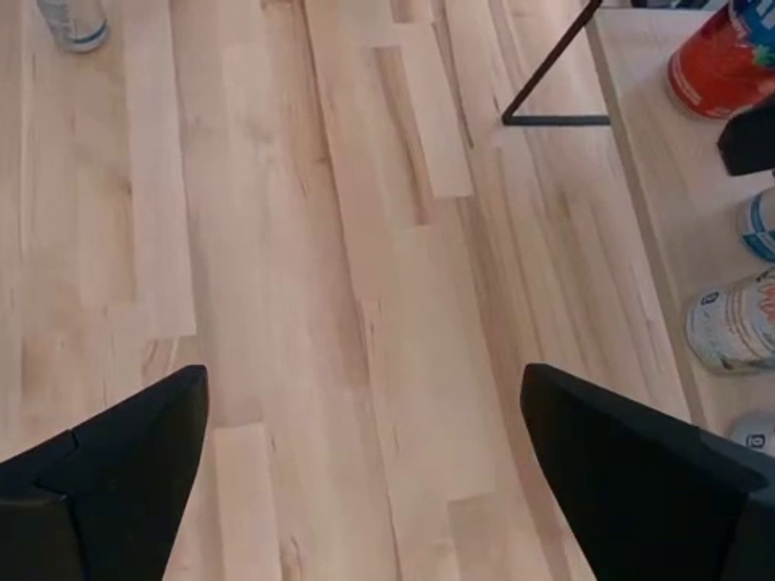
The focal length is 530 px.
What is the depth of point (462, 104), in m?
0.533
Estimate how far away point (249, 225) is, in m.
0.467
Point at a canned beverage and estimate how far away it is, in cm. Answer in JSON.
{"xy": [762, 323], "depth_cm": 27.7}
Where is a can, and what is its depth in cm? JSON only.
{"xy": [740, 62], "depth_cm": 33.0}
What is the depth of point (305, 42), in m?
0.529
